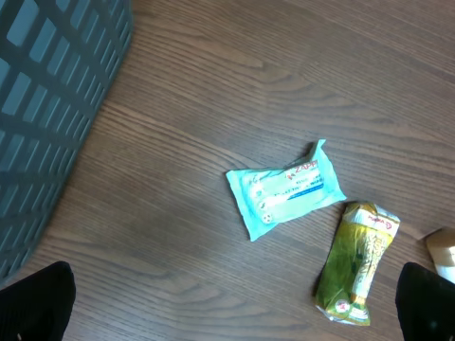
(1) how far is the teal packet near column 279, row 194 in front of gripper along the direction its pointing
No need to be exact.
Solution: 0.23 meters along the approach axis.
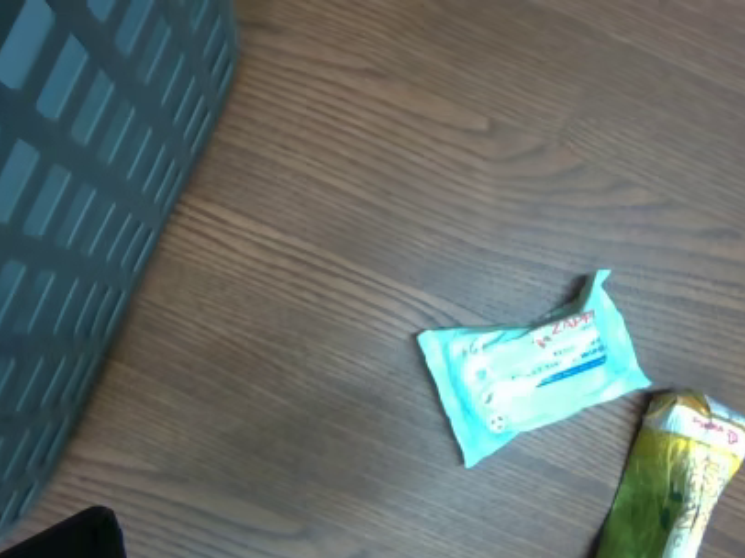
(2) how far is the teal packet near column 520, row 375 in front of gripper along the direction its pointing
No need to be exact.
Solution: 0.23 meters along the approach axis.
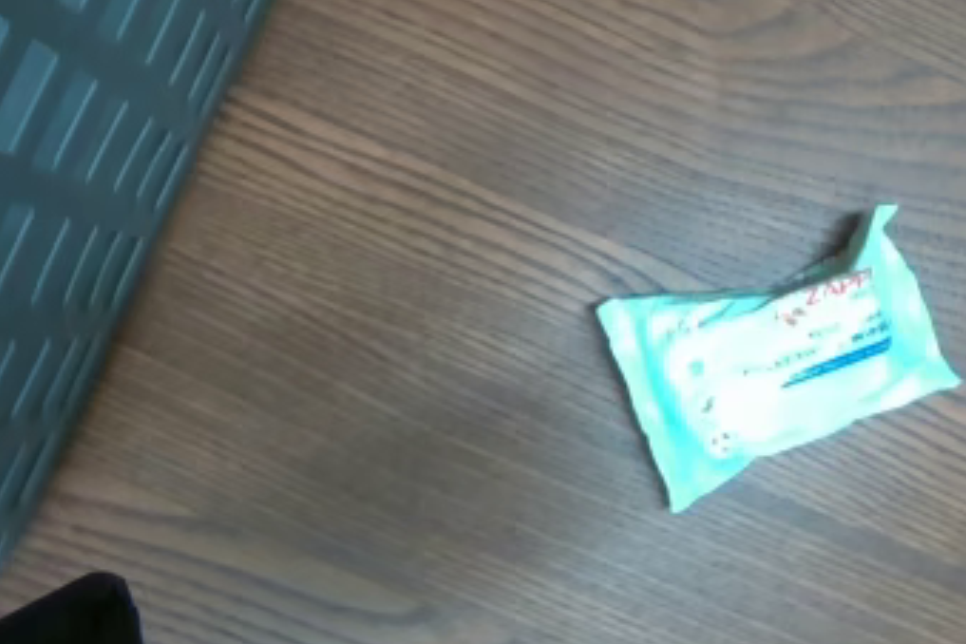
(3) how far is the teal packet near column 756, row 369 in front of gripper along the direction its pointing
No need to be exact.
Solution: 0.23 meters along the approach axis.
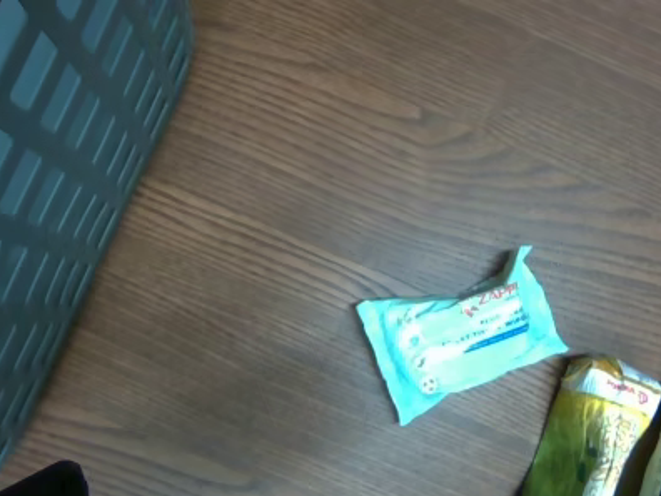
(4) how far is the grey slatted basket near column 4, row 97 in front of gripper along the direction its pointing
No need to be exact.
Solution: 0.12 meters along the approach axis.
